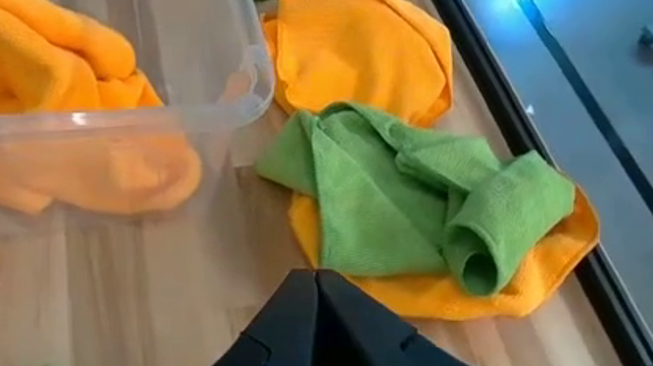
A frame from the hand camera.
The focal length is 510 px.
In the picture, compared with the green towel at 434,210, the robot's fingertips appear lower.
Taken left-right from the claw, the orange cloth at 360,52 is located 7 cm right.
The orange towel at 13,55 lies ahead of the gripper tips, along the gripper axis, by 24 cm.
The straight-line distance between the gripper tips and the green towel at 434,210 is 30 cm.
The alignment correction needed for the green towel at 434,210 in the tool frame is 11 cm right and 8 cm down.
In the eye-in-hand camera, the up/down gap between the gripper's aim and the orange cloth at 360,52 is 2 cm up.
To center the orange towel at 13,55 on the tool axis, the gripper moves 18 cm left and 3 cm up.
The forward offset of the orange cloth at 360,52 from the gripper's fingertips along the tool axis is 39 cm.
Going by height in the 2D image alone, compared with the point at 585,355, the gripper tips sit higher.
